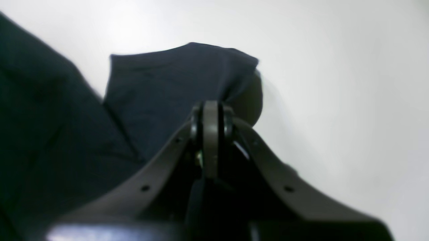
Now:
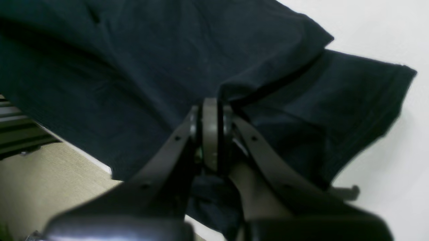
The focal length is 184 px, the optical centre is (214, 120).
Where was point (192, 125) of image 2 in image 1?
on the gripper
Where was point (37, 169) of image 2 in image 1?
out of view
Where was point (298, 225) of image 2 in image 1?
on the gripper
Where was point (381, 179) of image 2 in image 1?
out of view
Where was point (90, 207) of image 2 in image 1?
on the gripper
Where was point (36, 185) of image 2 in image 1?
out of view
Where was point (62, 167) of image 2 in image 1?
out of view
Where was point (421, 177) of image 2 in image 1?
out of view
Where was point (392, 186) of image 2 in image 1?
out of view
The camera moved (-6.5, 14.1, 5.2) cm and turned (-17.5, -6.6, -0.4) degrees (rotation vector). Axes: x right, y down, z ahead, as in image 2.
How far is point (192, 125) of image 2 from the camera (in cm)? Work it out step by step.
Same point in image 1: it moves with the camera, so can't triangulate
Depth by eye ≈ 9.4 cm
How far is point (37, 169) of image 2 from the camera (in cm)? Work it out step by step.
Same point in image 1: out of view, so can't triangulate
Depth by eye ≈ 111.5 cm
